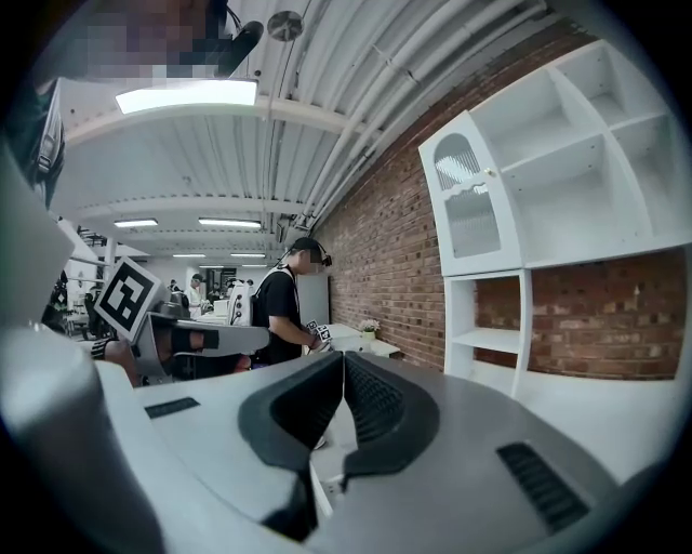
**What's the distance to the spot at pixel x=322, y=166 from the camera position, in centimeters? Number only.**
176.8

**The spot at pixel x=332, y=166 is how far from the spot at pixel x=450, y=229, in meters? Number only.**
1.307

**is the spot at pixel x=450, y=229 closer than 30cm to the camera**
no

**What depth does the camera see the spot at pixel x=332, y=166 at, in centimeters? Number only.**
136.0

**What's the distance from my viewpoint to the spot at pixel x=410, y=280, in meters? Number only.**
1.056

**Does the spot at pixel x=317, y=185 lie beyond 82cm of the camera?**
yes

